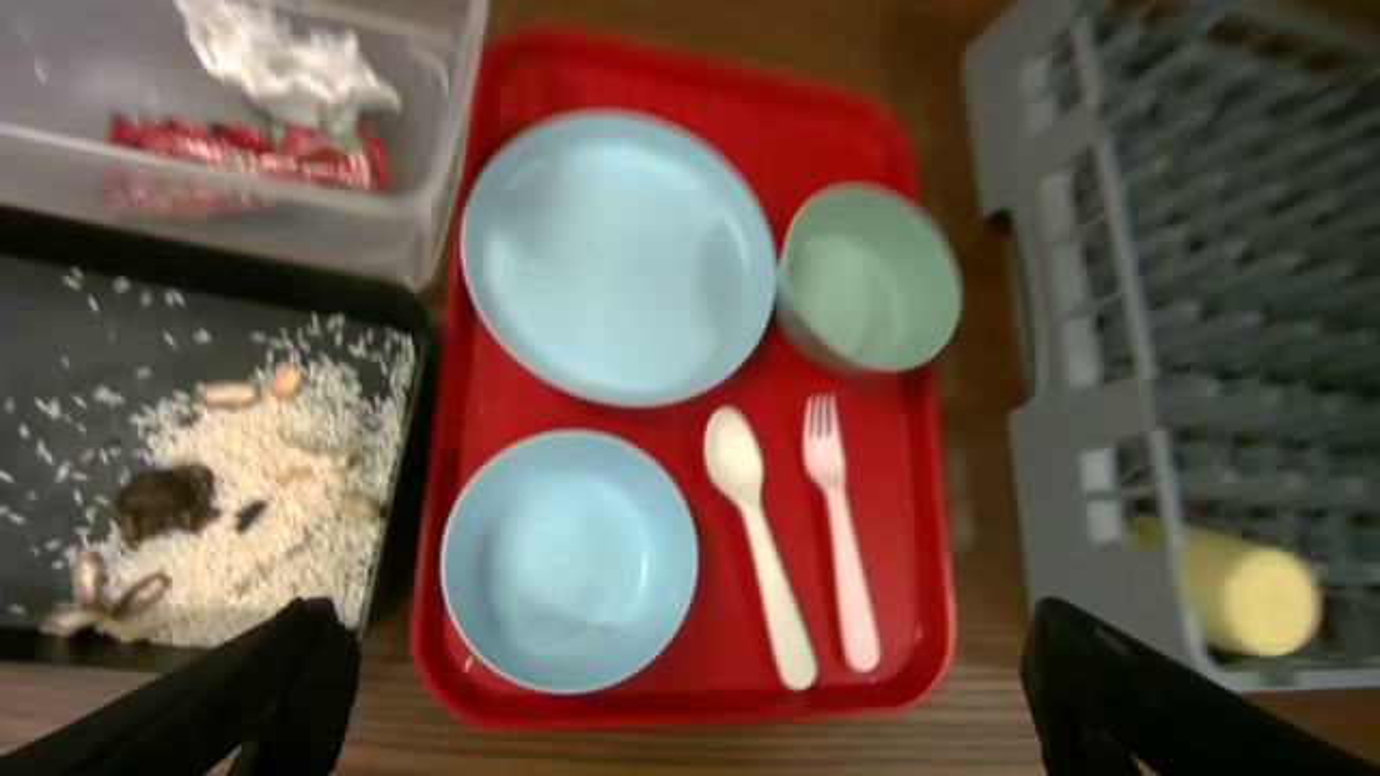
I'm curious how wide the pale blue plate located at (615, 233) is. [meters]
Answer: 0.184 meters
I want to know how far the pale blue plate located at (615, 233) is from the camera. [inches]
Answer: 16.7 inches
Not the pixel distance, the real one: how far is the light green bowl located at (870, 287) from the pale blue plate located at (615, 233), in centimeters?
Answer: 17.2 centimeters
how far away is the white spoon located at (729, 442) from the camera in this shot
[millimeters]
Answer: 399 millimeters
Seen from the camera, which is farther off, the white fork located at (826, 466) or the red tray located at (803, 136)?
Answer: the red tray
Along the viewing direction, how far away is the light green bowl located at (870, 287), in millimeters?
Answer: 465 millimeters
